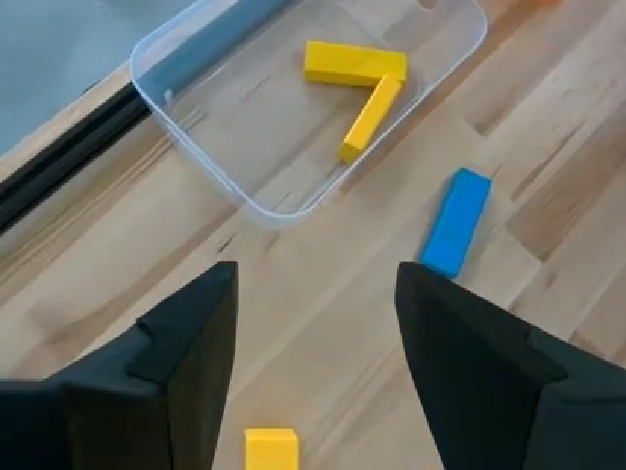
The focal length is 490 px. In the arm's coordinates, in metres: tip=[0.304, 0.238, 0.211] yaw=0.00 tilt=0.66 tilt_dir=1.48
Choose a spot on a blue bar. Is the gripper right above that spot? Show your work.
Blue bar: at (453, 222)
Spot straight below the gripper: (274, 335)
Error right in the picture: about 0.124 m
Error up in the picture: about 0.074 m
Picture right, in the arm's axes = (cos(yaw), sin(yaw)) = (cos(0.00), sin(0.00)) = (1.000, 0.000)
Picture up, in the arm's axes = (-sin(yaw), cos(yaw)) = (0.000, 1.000)
Move = error right * picture right + error up * picture up = 0.124 * (1.000, 0.000) + 0.074 * (0.000, 1.000) = (0.124, 0.074) m
Goal = tip + move = (0.304, 0.238) + (0.124, 0.074) = (0.428, 0.312) m
Distance to move = sqrt(0.124^2 + 0.074^2) = 0.144 m
Lined up (within 0.02 m)? 0.144 >= 0.02, so no
